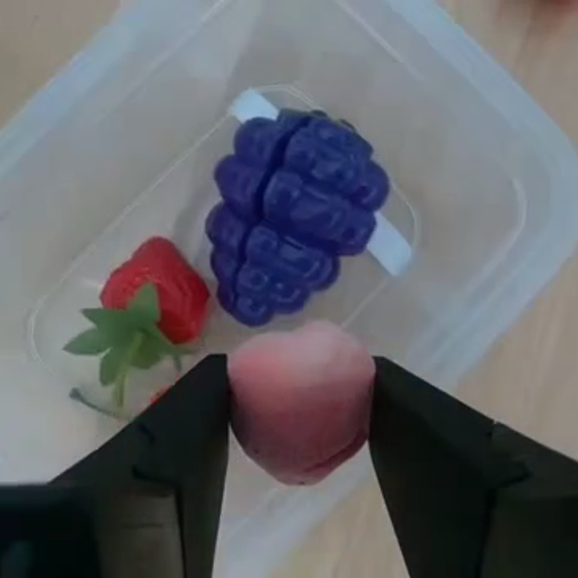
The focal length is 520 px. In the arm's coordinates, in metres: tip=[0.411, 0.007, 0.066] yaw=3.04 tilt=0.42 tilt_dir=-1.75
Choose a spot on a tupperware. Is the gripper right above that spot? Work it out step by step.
Tupperware: at (509, 177)
Spot straight below the gripper: (304, 384)
Gap right in the image ≈ 0.082 m
Gap up in the image ≈ 0.065 m
Image right, in the arm's axes = (cos(yaw), sin(yaw)) = (cos(3.04), sin(3.04)) = (-0.995, 0.101)
Image up, in the arm's axes = (-sin(yaw), cos(yaw)) = (-0.101, -0.995)
Move = gap right × image right + gap up × image up = 0.082 × (-0.995, 0.101) + 0.065 × (-0.101, -0.995) = (-0.088, -0.056) m
New position = tip + move = (0.411, 0.007) + (-0.088, -0.056) = (0.323, -0.049) m
Length of the move = √((-0.088)² + (-0.056)²) = 0.104 m
Lined up (within 0.02 m)? 0.104 ≥ 0.02, so no
